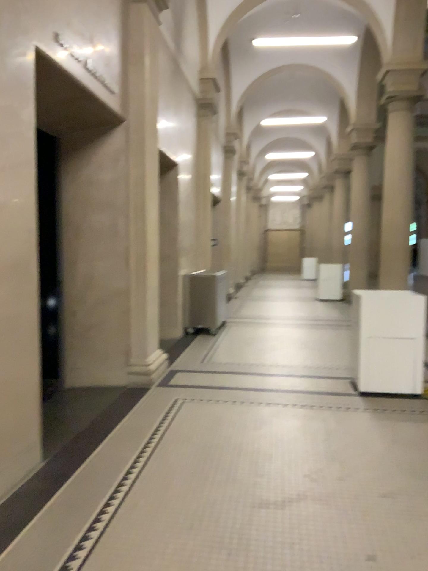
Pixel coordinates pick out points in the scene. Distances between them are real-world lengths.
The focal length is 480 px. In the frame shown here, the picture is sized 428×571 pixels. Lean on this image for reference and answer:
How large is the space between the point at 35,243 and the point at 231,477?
1.97 metres

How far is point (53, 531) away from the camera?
2.47m

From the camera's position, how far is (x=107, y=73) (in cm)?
431

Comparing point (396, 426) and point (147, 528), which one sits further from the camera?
point (396, 426)

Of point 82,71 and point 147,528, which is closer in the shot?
point 147,528

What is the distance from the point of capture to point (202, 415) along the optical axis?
4203mm

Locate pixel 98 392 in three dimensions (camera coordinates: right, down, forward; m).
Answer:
(-1.19, 1.10, 4.86)

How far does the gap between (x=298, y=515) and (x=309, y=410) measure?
1.78 meters

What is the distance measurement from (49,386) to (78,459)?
1655 millimetres

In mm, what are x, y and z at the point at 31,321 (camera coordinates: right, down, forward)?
(-1174, 239, 3062)

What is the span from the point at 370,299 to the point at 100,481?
2.86 m

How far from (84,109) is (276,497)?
3464 mm

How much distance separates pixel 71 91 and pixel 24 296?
71.3 inches

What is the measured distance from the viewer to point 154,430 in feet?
12.6

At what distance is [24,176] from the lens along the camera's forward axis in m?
2.93

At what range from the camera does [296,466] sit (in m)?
3.22

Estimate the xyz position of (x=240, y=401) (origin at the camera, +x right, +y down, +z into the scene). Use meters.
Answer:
(0.25, 1.12, 4.58)

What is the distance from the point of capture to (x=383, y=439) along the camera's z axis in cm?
369

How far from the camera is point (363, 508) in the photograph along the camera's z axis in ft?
8.87

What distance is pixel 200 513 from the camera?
2646mm
